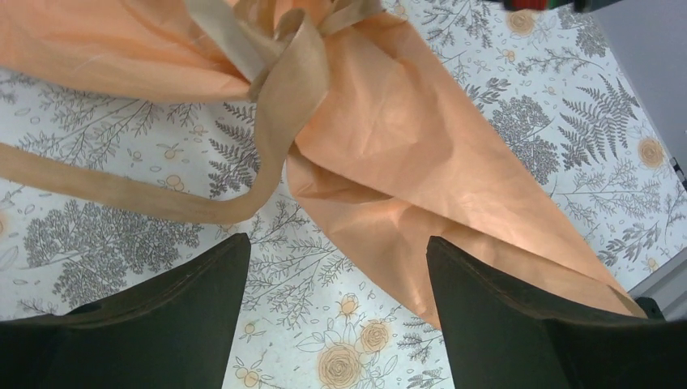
Can you estimate how far the spot at (71, 199) is from the spot at (232, 158), in cm? Answer in a sentence.
They're about 13.2 centimeters apart.

Can you estimate how far the spot at (582, 220) is from the spot at (243, 274), in cm? Answer in a sentence.
They're about 40.8 centimeters apart.

Can you estimate how far the spot at (441, 56) is from the spot at (249, 199), in cm? Answer in a sentence.
They're about 26.1 centimeters apart.

Depth-wise, the spot at (232, 158) or the spot at (441, 56): which comes first? Answer in a sentence.
The spot at (232, 158) is in front.

What depth does the camera see the spot at (243, 274) at, in cm? Tell me briefly.
Roughly 14.2 centimeters.

Is the spot at (71, 199) less than 10 centimeters out from the lens?
no

